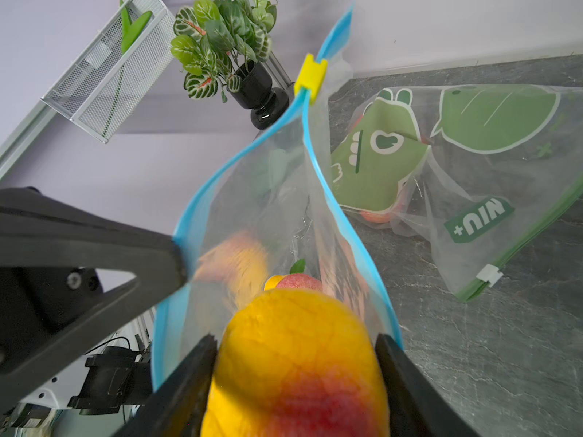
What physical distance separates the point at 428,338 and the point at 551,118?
0.240 m

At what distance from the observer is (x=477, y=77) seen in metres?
0.387

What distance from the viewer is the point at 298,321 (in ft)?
0.249

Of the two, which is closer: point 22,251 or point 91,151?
point 22,251

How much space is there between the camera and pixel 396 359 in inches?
3.16

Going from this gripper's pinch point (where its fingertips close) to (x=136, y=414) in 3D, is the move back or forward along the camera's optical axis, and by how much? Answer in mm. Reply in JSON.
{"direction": "back", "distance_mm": 36}

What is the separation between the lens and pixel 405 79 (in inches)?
18.80

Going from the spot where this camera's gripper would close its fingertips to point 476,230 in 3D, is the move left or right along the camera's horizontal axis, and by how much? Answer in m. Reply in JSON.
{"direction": "right", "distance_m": 0.164}

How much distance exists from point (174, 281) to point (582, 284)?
0.341 m

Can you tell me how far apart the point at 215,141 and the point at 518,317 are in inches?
28.32

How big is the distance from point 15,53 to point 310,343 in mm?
717

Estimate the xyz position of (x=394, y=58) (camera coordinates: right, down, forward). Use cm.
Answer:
(21.9, -31.8, 51.3)

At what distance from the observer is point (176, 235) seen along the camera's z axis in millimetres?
88

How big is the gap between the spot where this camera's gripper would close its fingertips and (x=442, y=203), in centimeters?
22.6

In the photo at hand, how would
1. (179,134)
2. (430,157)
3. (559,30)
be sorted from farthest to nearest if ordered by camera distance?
(179,134) → (559,30) → (430,157)

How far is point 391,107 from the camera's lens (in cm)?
33.7

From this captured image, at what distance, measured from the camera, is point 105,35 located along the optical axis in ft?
1.602

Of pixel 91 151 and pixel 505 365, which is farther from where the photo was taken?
pixel 91 151

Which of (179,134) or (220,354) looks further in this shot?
(179,134)

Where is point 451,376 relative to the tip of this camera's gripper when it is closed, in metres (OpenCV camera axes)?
(0.161, 0.101, 0.154)

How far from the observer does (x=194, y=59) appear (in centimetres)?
41.0

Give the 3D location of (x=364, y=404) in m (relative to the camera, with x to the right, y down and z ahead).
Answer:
(0.020, 0.047, 0.067)

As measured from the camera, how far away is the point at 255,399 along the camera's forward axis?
0.221 ft

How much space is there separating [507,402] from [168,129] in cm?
76.2

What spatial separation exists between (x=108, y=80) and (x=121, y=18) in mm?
163

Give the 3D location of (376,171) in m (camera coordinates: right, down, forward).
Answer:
(0.111, -0.058, 0.319)

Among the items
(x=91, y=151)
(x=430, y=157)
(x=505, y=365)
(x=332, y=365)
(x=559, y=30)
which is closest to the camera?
(x=332, y=365)
